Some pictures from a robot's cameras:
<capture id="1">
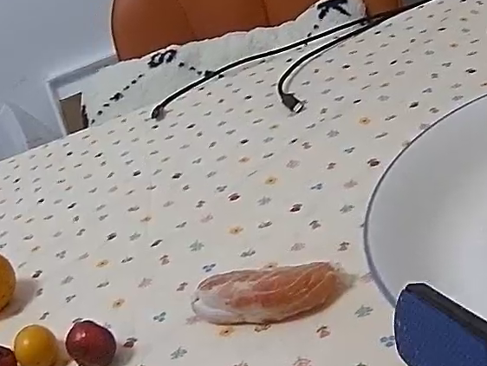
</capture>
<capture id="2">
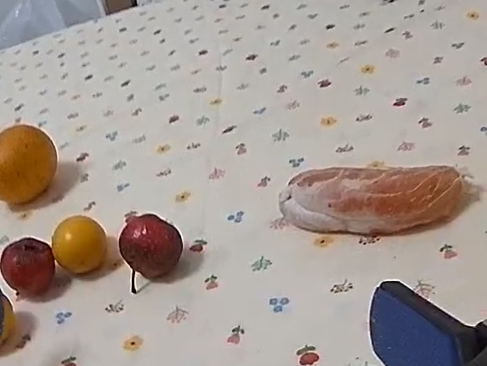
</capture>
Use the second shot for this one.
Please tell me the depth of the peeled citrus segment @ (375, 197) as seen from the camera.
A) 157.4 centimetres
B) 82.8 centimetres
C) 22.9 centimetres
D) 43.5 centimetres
C
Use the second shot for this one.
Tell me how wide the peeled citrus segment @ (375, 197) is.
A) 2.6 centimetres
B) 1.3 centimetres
A
